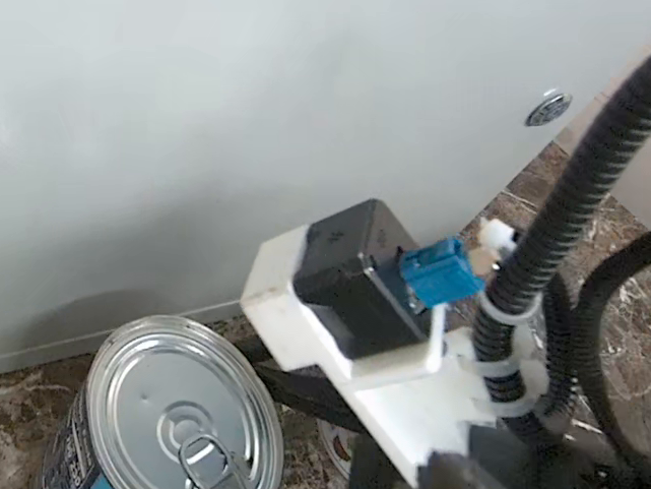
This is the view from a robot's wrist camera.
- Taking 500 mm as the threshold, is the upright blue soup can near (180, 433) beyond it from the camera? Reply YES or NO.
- NO
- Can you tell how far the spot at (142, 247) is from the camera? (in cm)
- Maybe 33.6 cm.
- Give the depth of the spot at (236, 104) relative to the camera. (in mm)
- The depth is 284 mm.
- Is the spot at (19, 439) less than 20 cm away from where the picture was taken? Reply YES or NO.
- NO
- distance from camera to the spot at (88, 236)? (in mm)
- The camera is 303 mm from the spot at (88, 236).
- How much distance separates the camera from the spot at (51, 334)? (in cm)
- The spot at (51, 334) sits about 36.0 cm away.
